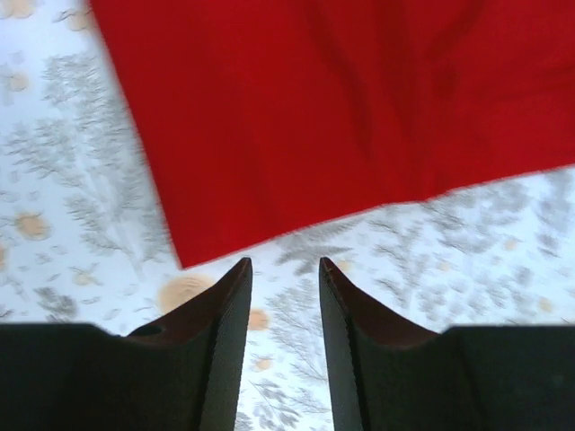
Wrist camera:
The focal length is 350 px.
<question>Distance of point (22, 242) from the lens, in mm?</question>
<answer>236 millimetres</answer>
<question>Distance of point (27, 180) from the lens, in mm?</question>
<answer>225 millimetres</answer>
<question>Distance of point (405, 56) from the lens, in mm?</question>
<answer>244 millimetres</answer>
<question>Distance of point (77, 240) from the lens, in mm?</question>
<answer>242 millimetres</answer>
<question>Distance of point (313, 207) from the lens, in mm?</question>
<answer>262 millimetres</answer>
<question>Distance of point (375, 30) from the lens, in mm?</question>
<answer>234 millimetres</answer>
<question>Is it more than 380 millimetres from the camera to point (127, 207)? Reply YES or NO.</question>
<answer>NO</answer>
